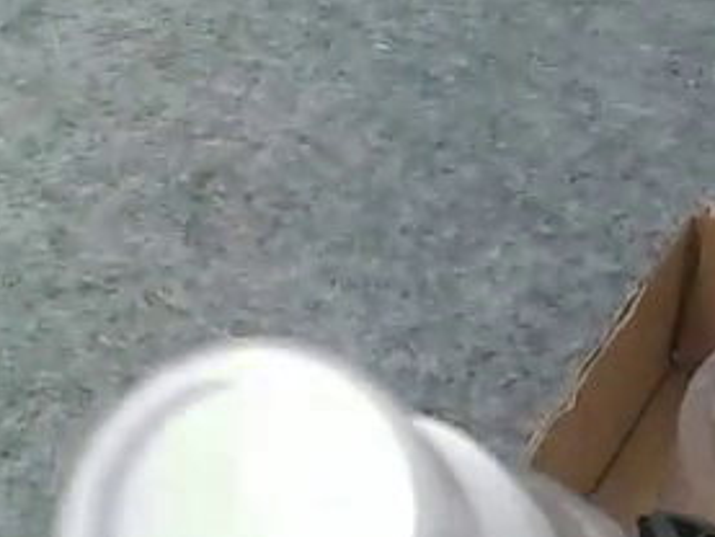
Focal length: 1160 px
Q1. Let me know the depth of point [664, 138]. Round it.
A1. ~34 cm

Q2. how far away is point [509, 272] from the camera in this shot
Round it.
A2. ~31 cm

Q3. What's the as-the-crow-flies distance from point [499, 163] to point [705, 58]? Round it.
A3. ~9 cm

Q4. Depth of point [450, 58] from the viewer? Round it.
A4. ~37 cm

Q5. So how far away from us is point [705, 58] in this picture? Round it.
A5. ~37 cm

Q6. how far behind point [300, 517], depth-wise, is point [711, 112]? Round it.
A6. ~28 cm

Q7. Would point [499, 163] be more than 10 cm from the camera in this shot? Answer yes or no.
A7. Yes

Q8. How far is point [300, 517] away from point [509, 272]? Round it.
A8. ~24 cm

